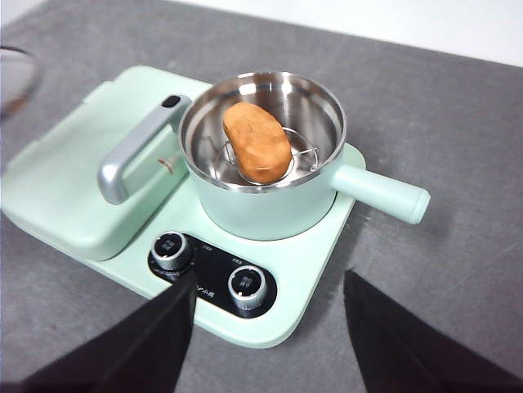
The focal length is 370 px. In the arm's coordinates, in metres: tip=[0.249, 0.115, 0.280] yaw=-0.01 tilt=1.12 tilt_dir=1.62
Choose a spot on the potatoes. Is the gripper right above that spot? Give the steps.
Potatoes: at (257, 142)
Spot straight below the gripper: below the image
Error right in the image ≈ -0.024 m
Error up in the image ≈ 0.203 m
Image right, in the arm's axes = (cos(yaw), sin(yaw)) = (cos(-0.01), sin(-0.01)) = (1.000, -0.010)
Image up, in the arm's axes = (-sin(yaw), cos(yaw)) = (0.010, 1.000)
Move = error right × image right + error up × image up = -0.024 × (1.000, -0.010) + 0.203 × (0.010, 1.000) = (-0.022, 0.203) m
Target = tip + move = (0.249, 0.115) + (-0.022, 0.203) = (0.227, 0.318) m
Distance to move = √((-0.022)² + 0.203²) = 0.204 m
Lined up (within 0.02 m)? 0.204 ≥ 0.02, so no
